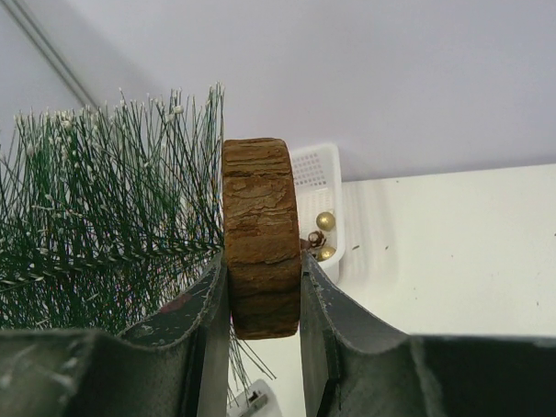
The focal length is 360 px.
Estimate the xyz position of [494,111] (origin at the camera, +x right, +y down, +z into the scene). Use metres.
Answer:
(0.383, -0.171, 0.631)

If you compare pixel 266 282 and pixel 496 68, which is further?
pixel 496 68

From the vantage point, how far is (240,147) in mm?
135

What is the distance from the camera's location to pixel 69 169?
0.155 m

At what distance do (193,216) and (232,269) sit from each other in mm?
50

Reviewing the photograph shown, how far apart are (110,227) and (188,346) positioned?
0.113m

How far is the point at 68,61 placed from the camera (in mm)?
863

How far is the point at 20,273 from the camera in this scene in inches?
6.28

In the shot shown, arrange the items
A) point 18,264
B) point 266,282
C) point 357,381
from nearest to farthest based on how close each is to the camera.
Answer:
point 357,381
point 266,282
point 18,264

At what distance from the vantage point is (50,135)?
0.154 metres

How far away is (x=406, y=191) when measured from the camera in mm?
746

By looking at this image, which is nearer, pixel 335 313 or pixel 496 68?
pixel 335 313

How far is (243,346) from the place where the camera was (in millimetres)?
622

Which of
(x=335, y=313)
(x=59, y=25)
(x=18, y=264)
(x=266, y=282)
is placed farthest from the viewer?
(x=59, y=25)

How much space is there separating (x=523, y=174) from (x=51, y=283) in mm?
754

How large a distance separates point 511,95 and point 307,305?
66.7cm

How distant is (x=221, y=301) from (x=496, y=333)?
20.35 inches

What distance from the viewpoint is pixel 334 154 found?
75.8 centimetres

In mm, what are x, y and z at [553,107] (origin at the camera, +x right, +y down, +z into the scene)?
(460, -169, 595)

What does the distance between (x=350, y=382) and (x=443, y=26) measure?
25.54 inches

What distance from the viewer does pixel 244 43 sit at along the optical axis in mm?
692

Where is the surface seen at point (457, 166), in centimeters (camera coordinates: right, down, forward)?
(36.6, -8.5, 73.1)

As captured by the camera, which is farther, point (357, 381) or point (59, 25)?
point (59, 25)
